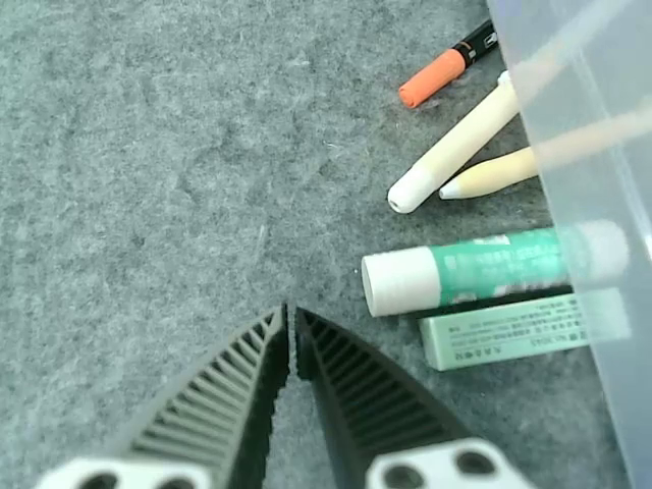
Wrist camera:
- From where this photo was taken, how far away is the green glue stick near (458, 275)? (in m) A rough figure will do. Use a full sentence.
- From the lens, the green glue stick near (458, 275) is about 0.14m away.
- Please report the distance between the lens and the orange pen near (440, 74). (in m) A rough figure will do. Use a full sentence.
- The orange pen near (440, 74) lies at roughly 0.17m from the camera.
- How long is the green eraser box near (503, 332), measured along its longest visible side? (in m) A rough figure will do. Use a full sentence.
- Lengthwise, the green eraser box near (503, 332) comes in at around 0.05m.
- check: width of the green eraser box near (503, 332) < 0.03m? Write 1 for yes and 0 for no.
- 1
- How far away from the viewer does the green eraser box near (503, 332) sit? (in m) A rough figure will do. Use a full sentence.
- The distance from the camera to the green eraser box near (503, 332) is 0.14m.
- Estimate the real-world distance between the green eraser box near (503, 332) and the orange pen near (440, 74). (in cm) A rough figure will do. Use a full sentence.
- The green eraser box near (503, 332) and the orange pen near (440, 74) sit about 9cm from each other.
